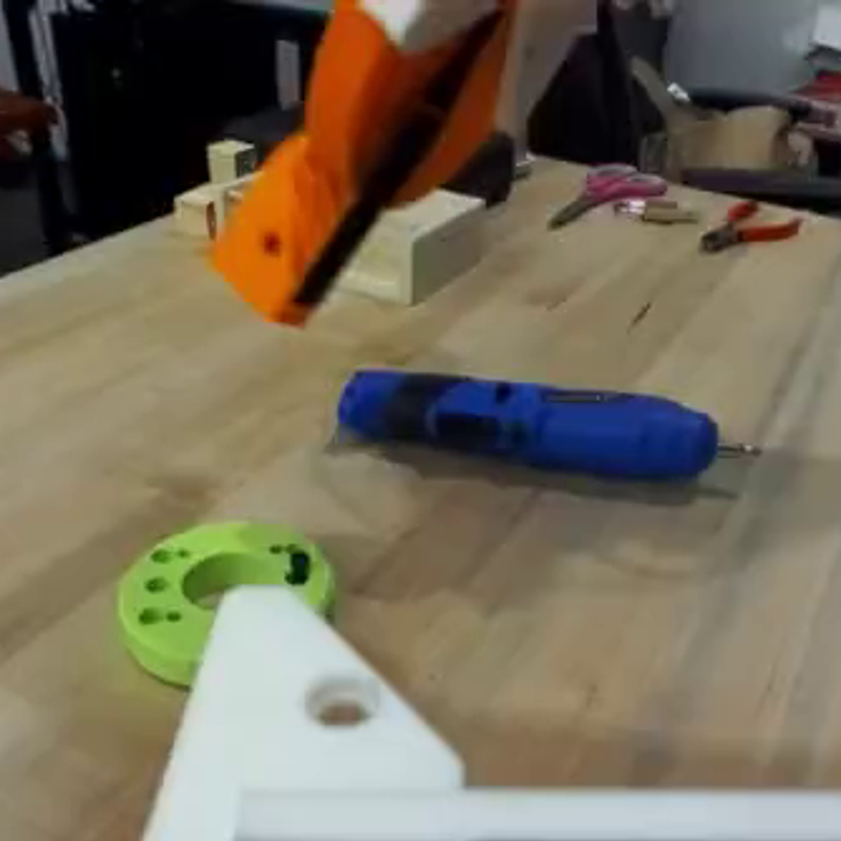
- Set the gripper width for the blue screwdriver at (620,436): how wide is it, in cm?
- 4.2 centimeters
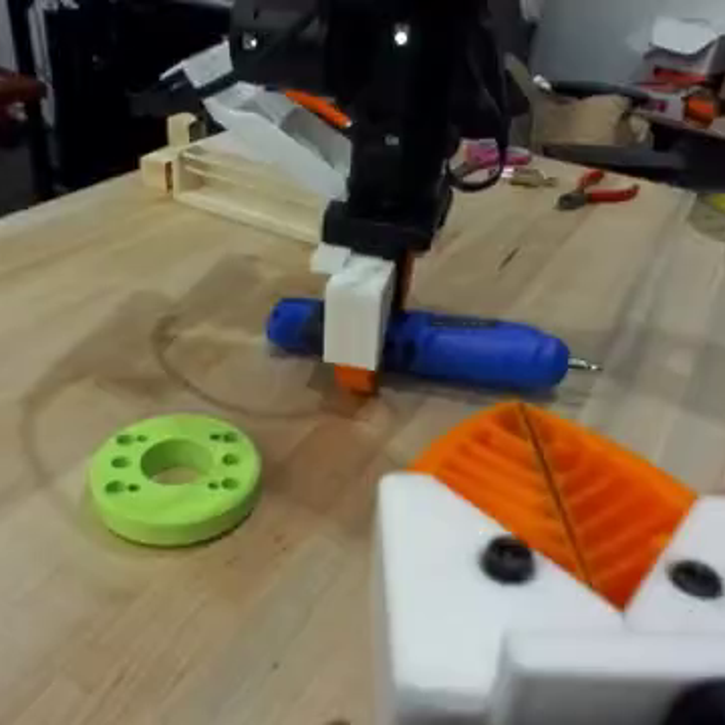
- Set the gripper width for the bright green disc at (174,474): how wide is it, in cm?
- 8.4 centimeters
